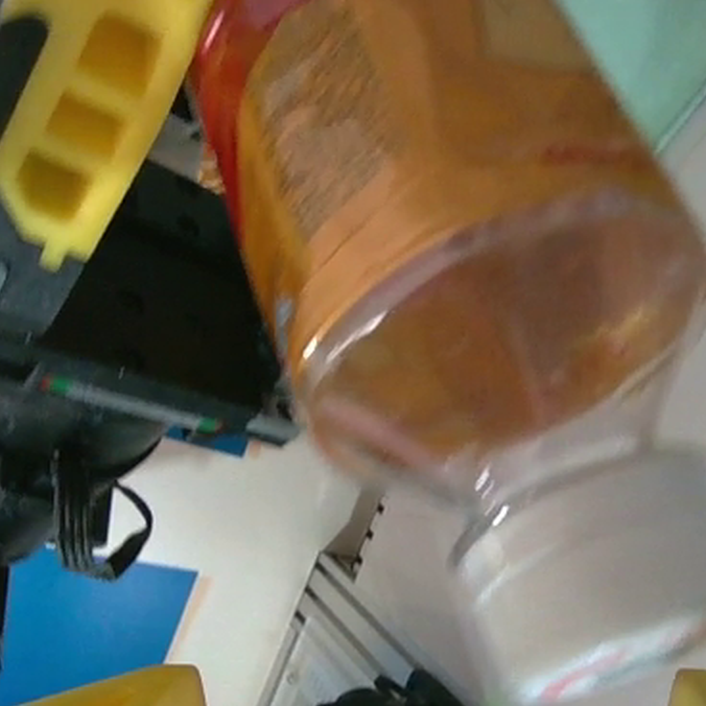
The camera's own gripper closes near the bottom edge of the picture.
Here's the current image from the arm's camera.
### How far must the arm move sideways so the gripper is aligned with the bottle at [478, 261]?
For the fingers to line up with the bottle, the hand should shift 0.4 cm right.

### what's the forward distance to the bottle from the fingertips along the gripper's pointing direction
The fingertips would draw even with the bottle after a forward move of 0.8 cm.

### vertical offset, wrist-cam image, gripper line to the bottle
In the gripper's frame, the bottle sits relative to its pointing line, up or down, at 5.3 cm up.

